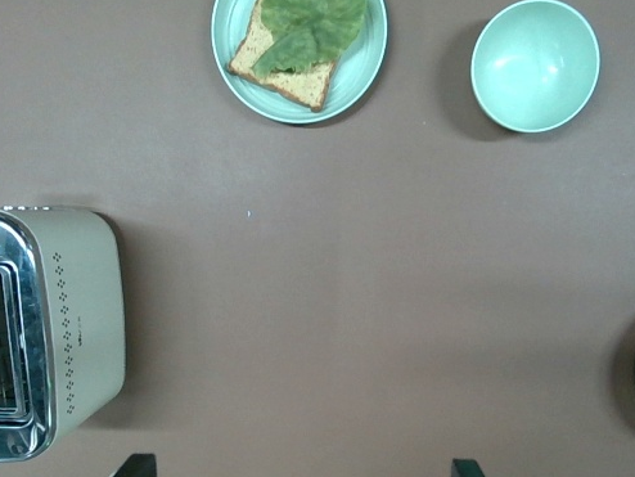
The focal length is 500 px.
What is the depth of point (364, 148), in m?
0.594
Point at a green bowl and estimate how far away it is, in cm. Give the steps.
Location: (535, 59)
Opposite edges: (471, 65), (598, 65)
Span in the image = 598 - 471 = 127 px
Physical span: about 13.4 cm
Distance from the camera = focal length * physical span / span in the image = 500 * 13.4 / 127 = 52.8 cm
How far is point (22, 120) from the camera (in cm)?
60.3
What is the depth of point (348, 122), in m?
0.590
